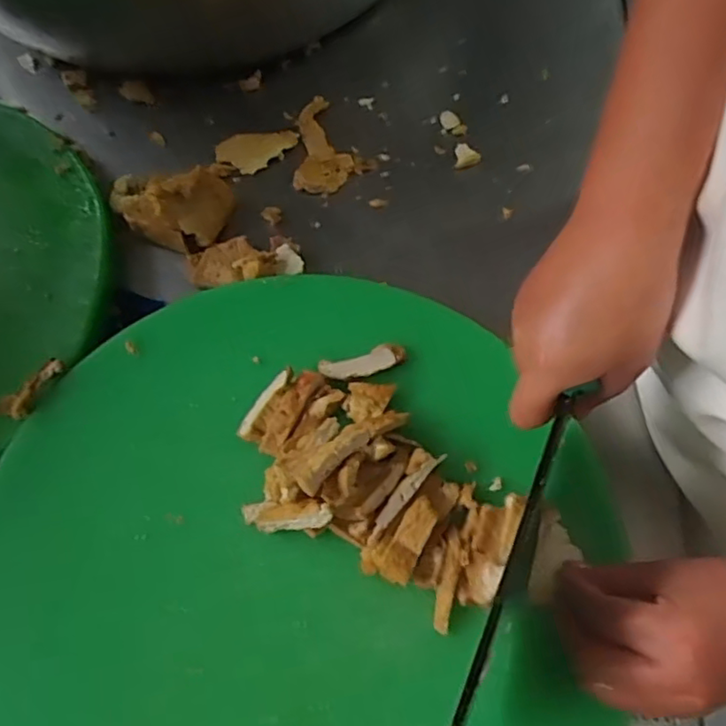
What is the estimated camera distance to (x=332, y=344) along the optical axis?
1.454 ft

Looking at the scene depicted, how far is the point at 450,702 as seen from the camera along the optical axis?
1.166ft

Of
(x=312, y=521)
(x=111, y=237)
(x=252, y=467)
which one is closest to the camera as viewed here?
(x=312, y=521)

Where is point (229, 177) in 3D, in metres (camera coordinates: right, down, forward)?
(-0.118, -0.164, 0.559)

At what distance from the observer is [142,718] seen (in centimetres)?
35.9

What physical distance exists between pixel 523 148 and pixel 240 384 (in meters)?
0.320

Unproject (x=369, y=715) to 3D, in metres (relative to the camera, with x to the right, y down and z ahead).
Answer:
(0.004, 0.199, 0.357)

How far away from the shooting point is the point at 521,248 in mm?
504

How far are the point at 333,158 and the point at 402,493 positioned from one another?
0.319 metres

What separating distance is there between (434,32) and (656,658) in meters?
0.623

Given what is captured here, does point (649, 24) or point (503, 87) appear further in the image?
point (503, 87)

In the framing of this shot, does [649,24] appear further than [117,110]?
No

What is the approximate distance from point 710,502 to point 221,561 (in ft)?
1.023

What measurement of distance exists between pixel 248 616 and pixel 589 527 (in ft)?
0.799

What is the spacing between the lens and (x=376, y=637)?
37.0 cm

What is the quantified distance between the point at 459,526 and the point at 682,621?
0.131 m

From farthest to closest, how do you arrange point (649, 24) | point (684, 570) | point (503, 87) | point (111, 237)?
1. point (503, 87)
2. point (111, 237)
3. point (684, 570)
4. point (649, 24)

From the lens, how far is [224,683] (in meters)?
0.362

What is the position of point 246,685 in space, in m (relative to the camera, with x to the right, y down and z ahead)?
(-0.067, 0.184, 0.361)

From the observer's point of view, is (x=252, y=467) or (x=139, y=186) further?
(x=139, y=186)

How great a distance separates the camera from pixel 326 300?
0.453 metres

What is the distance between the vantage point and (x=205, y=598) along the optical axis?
379 mm

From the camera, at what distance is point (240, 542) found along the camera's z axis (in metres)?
0.391
